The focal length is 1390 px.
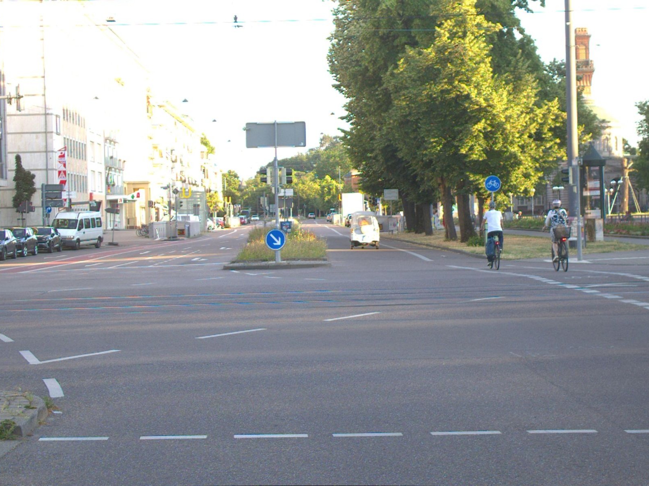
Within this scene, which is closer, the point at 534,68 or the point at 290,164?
the point at 290,164

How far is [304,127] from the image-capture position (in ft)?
152

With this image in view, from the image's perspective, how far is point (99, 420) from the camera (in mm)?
10980

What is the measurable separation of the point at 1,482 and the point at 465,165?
55.8m

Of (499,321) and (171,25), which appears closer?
(499,321)

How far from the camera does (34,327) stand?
762 inches

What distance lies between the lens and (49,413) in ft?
34.8

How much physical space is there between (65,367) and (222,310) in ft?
25.2

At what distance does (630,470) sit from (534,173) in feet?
170

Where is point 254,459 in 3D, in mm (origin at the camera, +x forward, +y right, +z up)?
(9118, -459, -1410)

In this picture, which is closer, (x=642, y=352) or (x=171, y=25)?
(x=642, y=352)

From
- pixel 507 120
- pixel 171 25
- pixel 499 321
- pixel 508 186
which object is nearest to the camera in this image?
pixel 499 321

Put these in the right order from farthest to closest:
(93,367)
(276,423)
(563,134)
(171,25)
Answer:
(563,134) > (171,25) > (93,367) > (276,423)

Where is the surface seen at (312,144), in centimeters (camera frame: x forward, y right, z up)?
(4619, -39, 324)

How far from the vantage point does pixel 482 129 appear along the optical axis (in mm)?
57518

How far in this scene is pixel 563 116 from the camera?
199ft

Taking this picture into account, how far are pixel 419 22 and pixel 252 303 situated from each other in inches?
1827

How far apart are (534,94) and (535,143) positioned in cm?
212

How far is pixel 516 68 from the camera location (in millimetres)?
60497

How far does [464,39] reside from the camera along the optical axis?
2353 inches

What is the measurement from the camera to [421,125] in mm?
63859

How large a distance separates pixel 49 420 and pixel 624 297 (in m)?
14.2

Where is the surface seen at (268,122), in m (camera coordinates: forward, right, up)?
(46.11, -1.85, 3.96)
